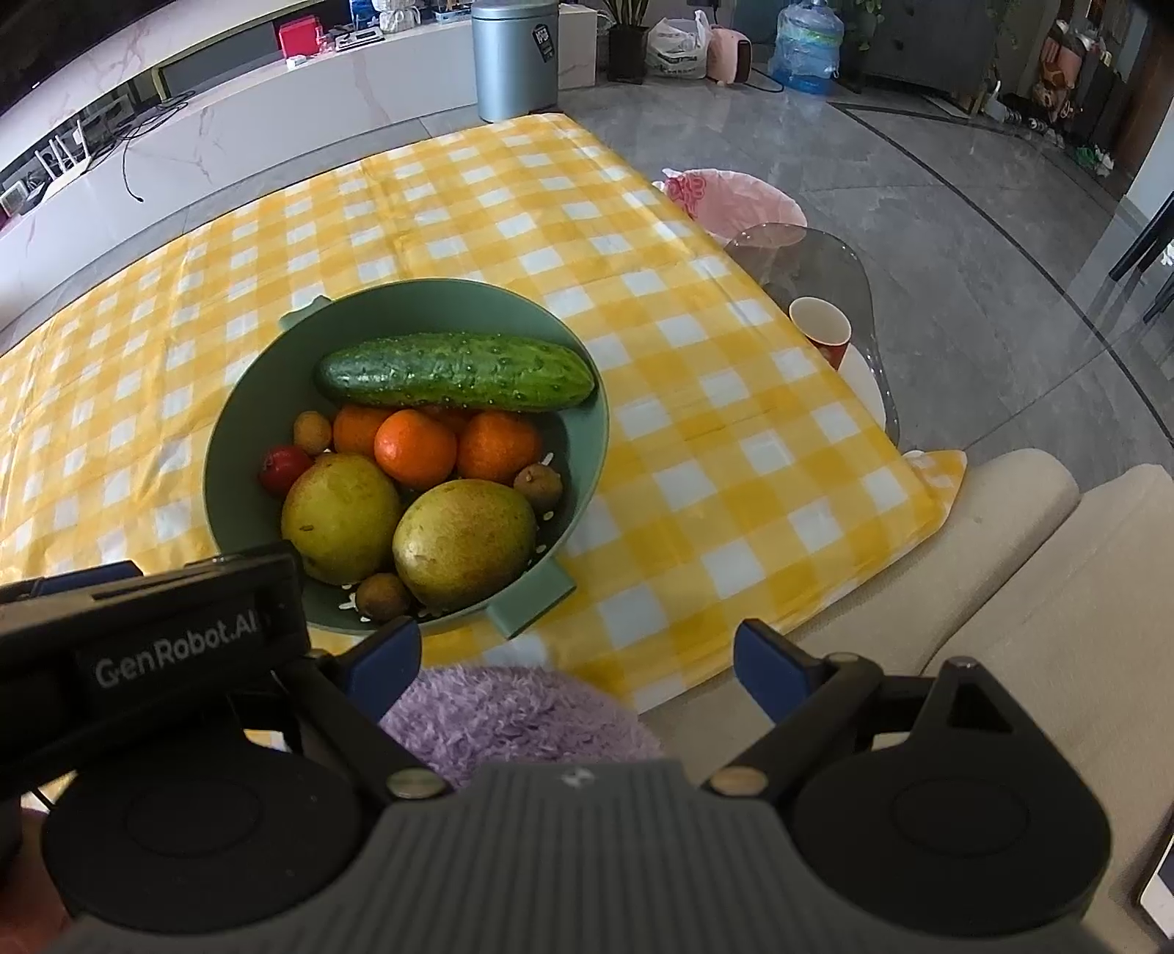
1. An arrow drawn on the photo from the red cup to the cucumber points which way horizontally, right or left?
left
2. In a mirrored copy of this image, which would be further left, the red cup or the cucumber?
the red cup
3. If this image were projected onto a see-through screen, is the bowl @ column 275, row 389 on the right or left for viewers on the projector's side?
left
